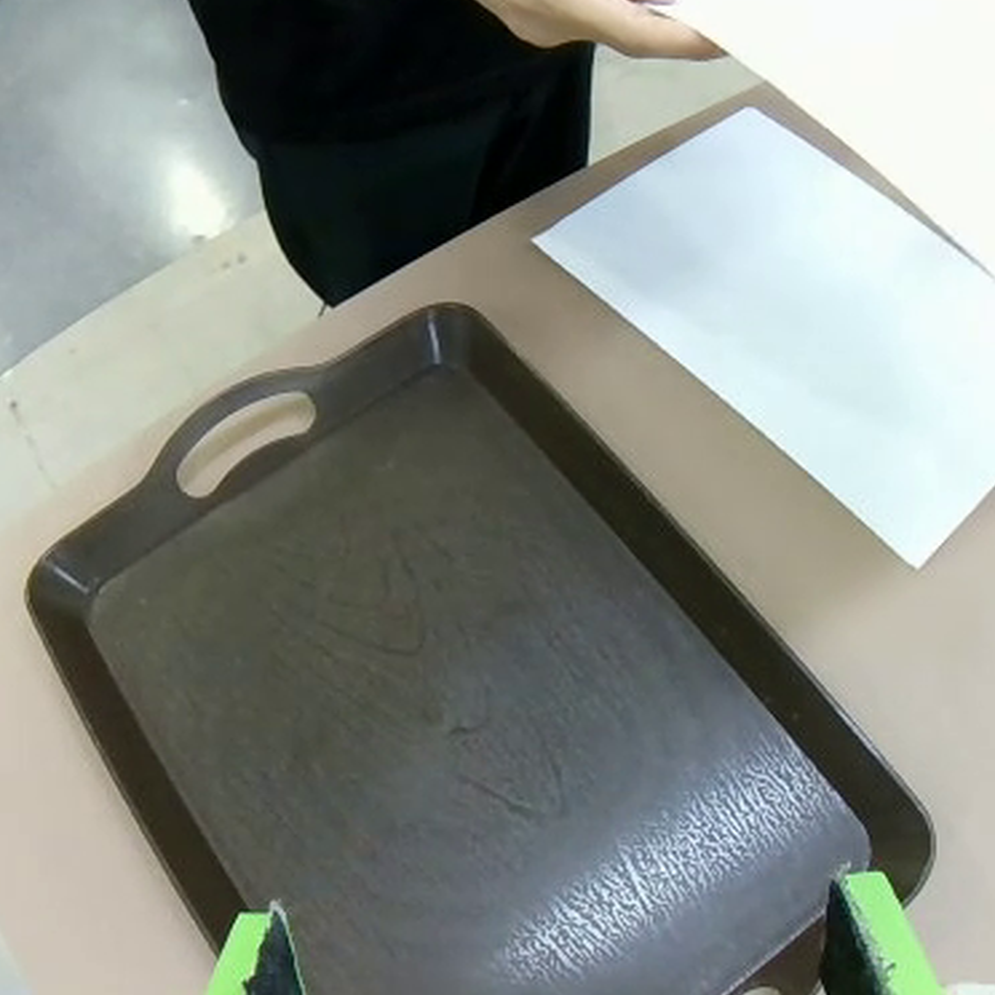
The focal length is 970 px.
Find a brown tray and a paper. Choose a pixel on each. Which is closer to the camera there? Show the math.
Brown tray: at (415, 686), depth ~ 46.1 cm
Paper: at (838, 324), depth ~ 53.5 cm
Compare the depths: 46.1 < 53.5
Closer to the camera: brown tray
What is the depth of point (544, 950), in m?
0.411
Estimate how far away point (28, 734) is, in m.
0.469
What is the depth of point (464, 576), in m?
0.481
